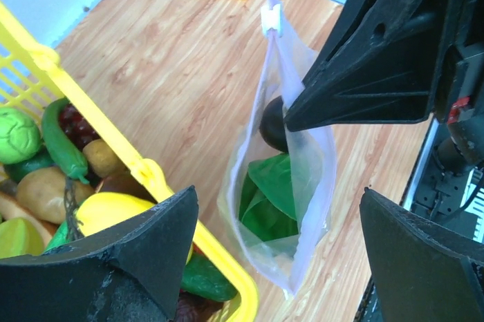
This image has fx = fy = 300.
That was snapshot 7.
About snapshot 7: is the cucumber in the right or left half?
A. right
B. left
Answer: B
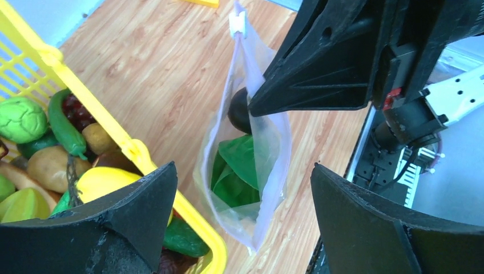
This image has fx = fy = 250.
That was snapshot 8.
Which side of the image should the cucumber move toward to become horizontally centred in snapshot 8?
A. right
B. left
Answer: A
